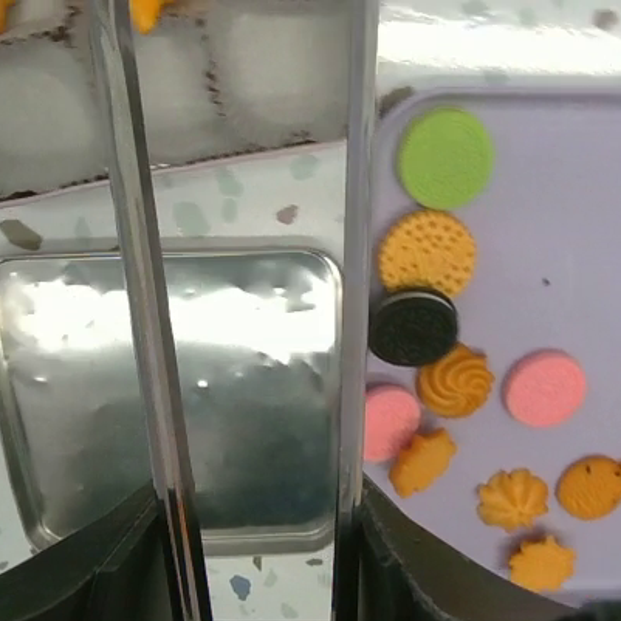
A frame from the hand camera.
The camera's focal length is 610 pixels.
Width-wise, the round chip cookie at (428, 248) comes in at 4.7 cm.
Measured across, the pink cookie at (544, 387) comes to 4.3 cm.
